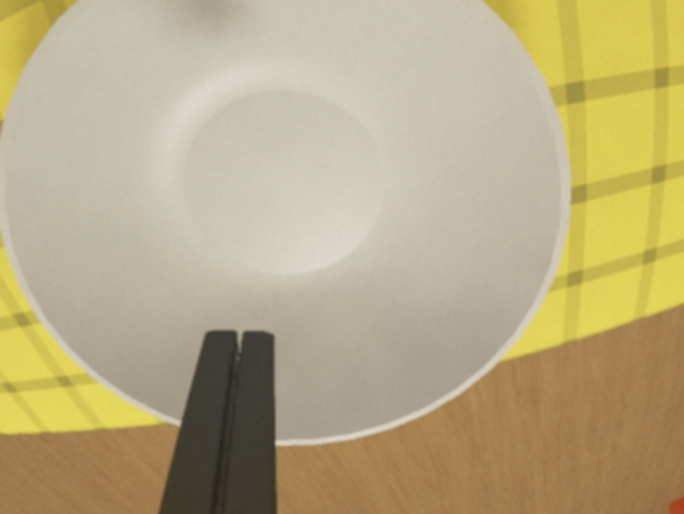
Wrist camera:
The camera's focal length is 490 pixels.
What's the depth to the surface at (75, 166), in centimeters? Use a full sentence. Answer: The surface at (75, 166) is at a depth of 12.8 centimeters.
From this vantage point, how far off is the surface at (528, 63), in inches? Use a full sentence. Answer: In camera coordinates, the surface at (528, 63) has a depth of 4.0 inches.
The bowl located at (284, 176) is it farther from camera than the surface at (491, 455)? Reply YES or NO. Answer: NO
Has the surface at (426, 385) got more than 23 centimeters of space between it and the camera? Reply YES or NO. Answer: NO
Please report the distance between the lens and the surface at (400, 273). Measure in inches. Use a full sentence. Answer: Relative to the camera, the surface at (400, 273) sits at a depth of 6.8 inches.
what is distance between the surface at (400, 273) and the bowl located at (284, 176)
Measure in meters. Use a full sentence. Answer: The actual distance between the surface at (400, 273) and the bowl located at (284, 176) is close to 0.053 meters.
